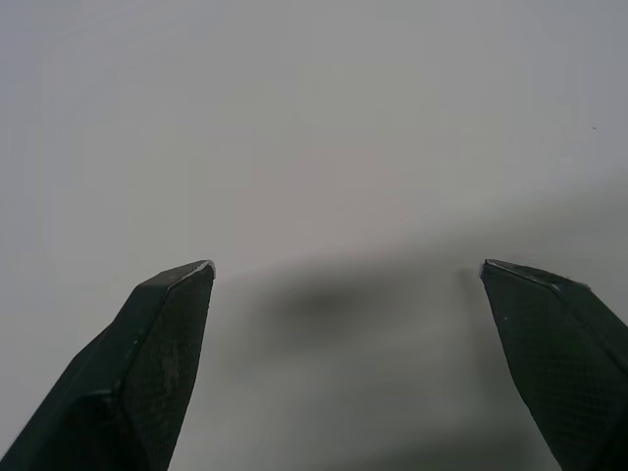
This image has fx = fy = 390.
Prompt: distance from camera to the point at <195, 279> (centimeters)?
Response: 8.6 centimeters

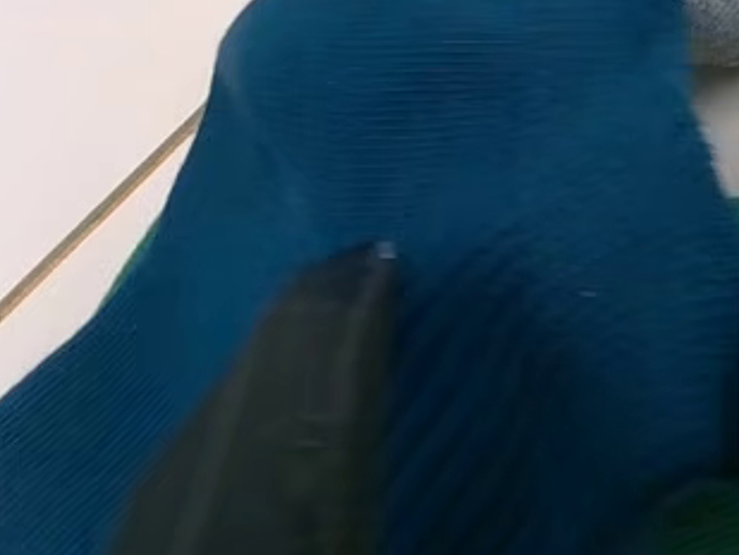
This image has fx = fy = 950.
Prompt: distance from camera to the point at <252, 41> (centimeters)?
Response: 11.9 centimeters

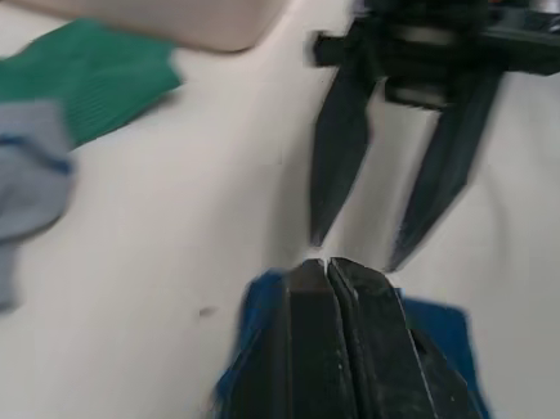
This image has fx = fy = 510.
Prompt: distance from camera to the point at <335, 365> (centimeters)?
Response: 6.3 centimeters

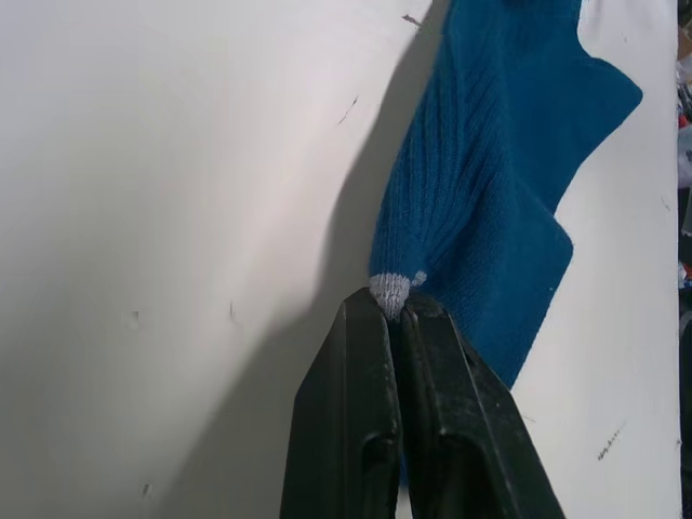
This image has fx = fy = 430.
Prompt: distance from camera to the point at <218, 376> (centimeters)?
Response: 8.3 centimeters

